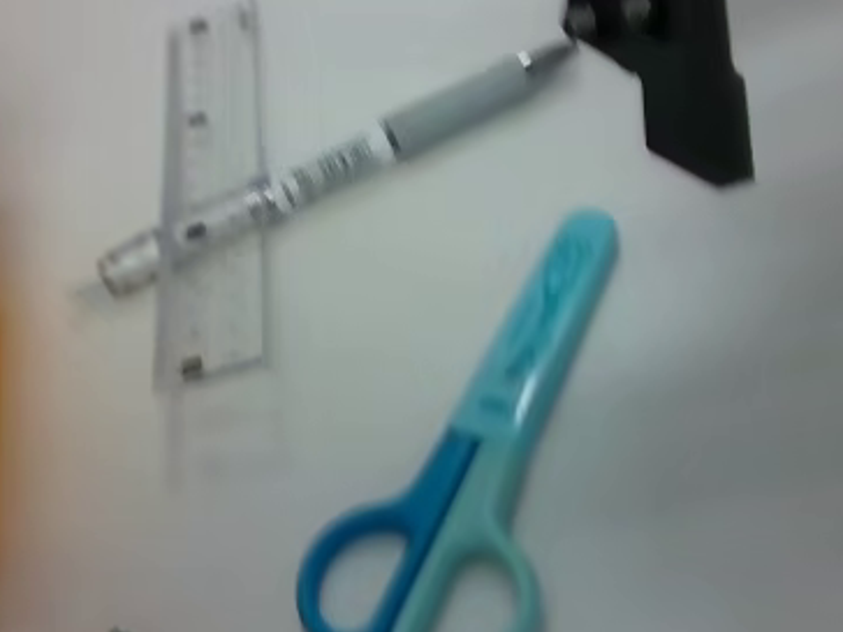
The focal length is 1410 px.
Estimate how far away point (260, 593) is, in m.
0.310
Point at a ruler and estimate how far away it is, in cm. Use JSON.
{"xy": [209, 295], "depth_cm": 35.8}
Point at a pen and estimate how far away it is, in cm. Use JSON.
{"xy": [411, 133], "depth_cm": 37.2}
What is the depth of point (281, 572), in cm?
31.2
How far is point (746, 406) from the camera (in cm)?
30.2
